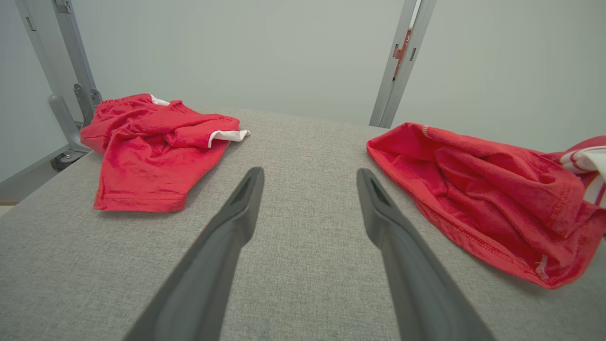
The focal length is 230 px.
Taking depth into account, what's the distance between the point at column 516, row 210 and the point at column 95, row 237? Around 0.393 m
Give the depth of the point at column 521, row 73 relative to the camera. Around 0.659 m
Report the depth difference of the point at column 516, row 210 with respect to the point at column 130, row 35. Around -0.483 m
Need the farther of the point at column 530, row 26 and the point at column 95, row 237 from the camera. The point at column 530, row 26
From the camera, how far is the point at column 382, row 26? Around 0.633 m
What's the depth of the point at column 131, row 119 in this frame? Around 0.296 m
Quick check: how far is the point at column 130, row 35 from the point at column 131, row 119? Around 0.610 m
